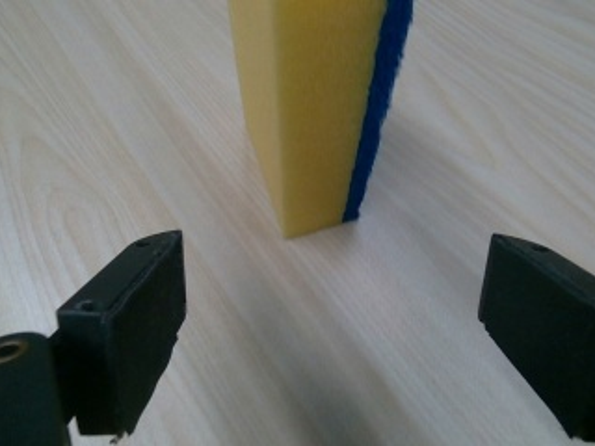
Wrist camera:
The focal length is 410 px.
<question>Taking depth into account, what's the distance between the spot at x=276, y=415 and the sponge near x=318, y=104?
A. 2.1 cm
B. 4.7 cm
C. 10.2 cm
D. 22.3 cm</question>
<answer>C. 10.2 cm</answer>
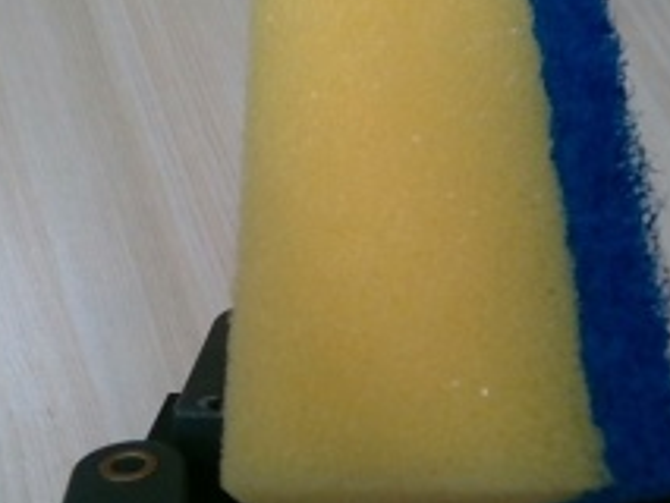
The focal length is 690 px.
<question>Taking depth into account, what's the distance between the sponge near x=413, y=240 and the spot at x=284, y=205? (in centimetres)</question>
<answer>1.3 cm</answer>
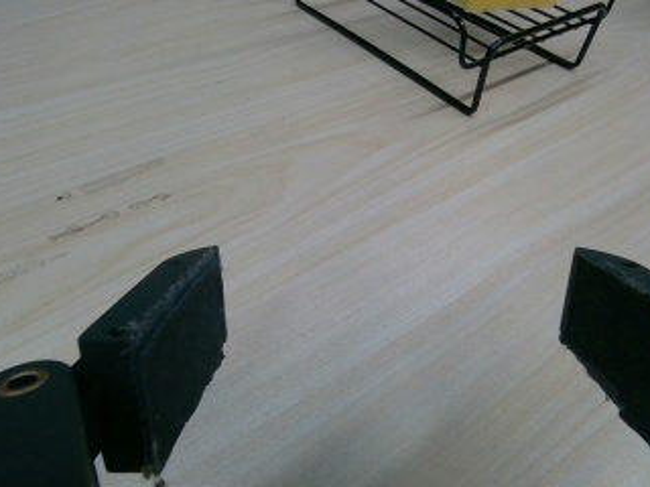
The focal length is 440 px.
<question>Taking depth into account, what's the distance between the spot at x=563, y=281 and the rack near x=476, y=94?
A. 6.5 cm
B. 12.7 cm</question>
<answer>B. 12.7 cm</answer>
